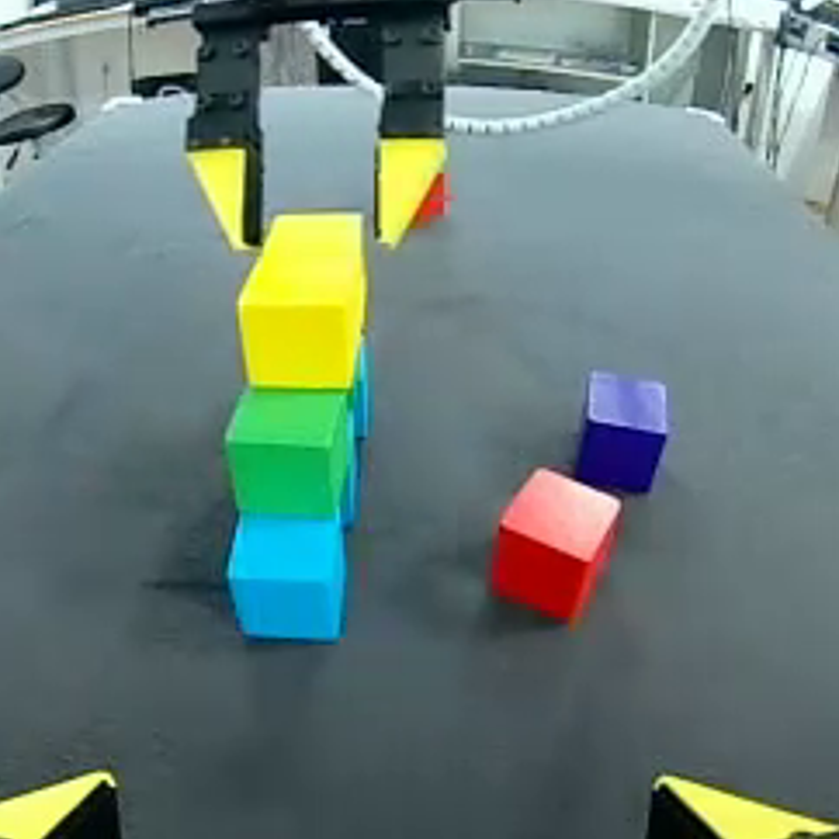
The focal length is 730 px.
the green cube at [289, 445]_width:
0.034 metres
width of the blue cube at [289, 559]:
0.032 metres
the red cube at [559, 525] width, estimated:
0.033 metres
